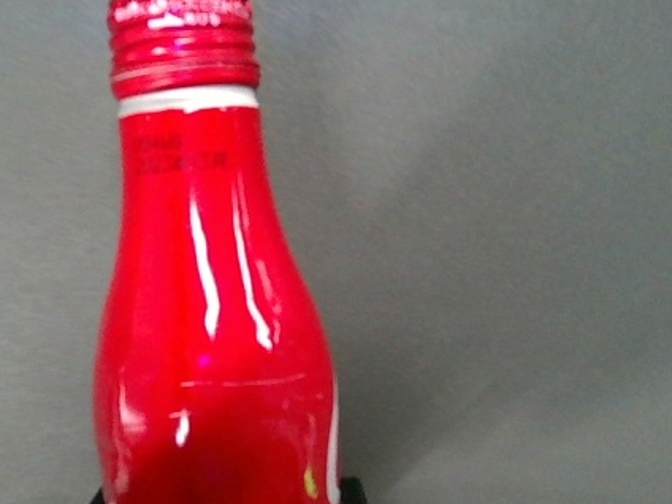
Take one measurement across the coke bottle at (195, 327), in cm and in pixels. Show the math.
Physical size ~ 3.6 cm
Opposite edges: (101, 331), (319, 323)
Apparent size = sqrt((319 - 101)**2 + (331 - 323)**2) = 218 px
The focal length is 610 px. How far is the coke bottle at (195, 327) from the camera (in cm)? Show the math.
Distance = focal length * physical size / apparent size = 610 * 3.6 / 218 = 10.1 cm
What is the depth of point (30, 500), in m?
0.161
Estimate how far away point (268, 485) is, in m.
0.098
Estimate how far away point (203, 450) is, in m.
0.094
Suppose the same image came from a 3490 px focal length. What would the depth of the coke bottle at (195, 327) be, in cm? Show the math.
Distance = focal length * physical size / apparent size = 3490 * 3.6 / 218 = 57.6 cm
